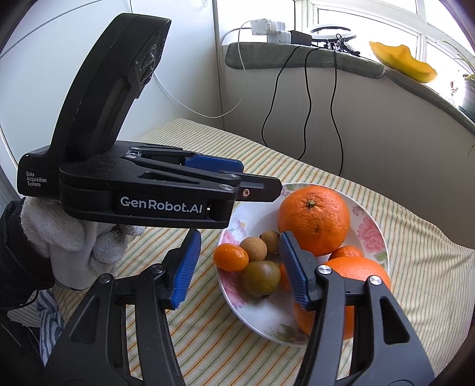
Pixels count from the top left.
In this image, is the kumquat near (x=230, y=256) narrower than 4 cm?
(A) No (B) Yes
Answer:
(B)
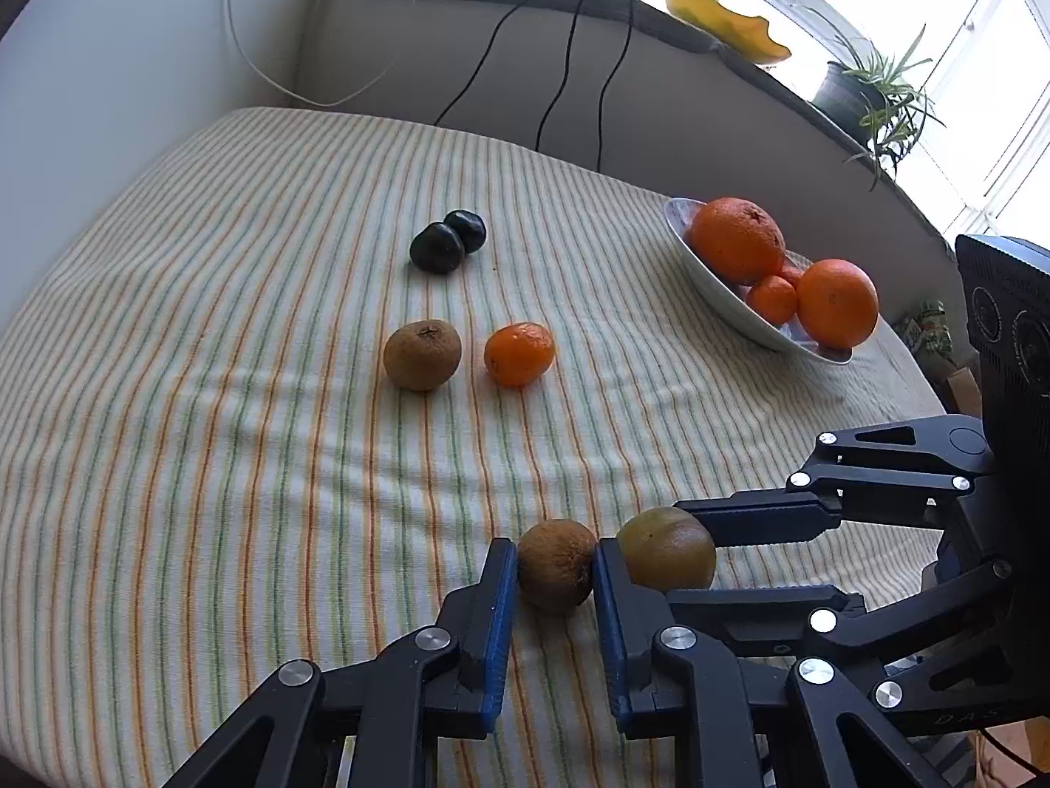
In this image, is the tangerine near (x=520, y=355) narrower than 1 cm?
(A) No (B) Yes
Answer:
(A)
